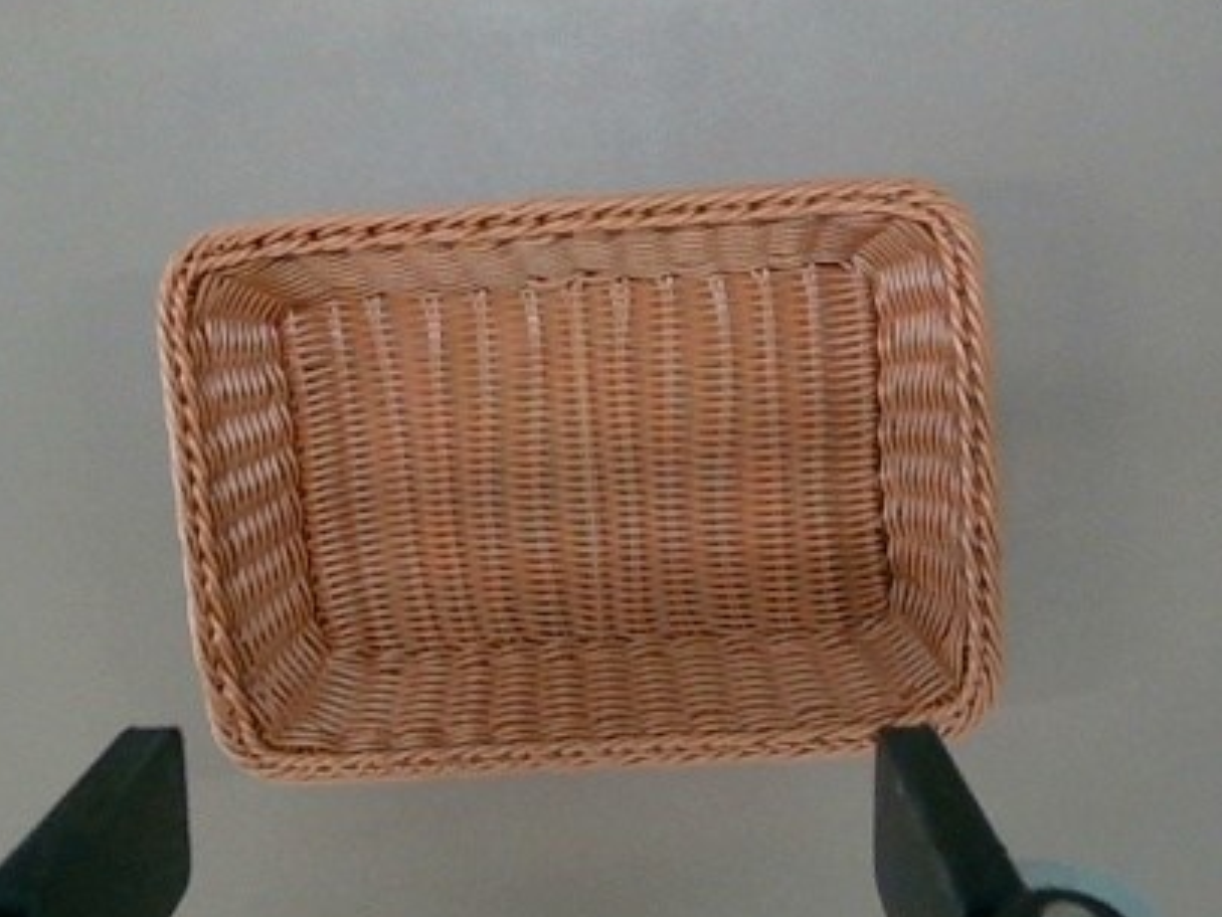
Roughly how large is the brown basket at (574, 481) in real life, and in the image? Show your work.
Physical size ≈ 33.8 cm
Opposite edges: (181, 510), (991, 457)
Apparent size = √((991 − 181)² + (510 − 457)²) = 812 px
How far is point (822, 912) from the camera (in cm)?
56.0
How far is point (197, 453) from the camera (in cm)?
49.3
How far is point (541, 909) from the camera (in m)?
0.564
